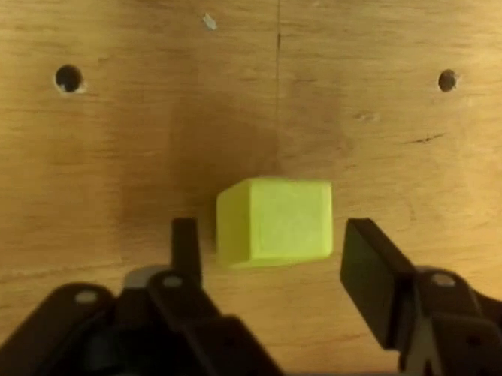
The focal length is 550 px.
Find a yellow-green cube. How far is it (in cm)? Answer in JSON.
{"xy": [276, 223], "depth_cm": 18.8}
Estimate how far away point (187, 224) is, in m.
0.156
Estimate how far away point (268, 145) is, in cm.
21.9
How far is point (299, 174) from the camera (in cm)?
22.5
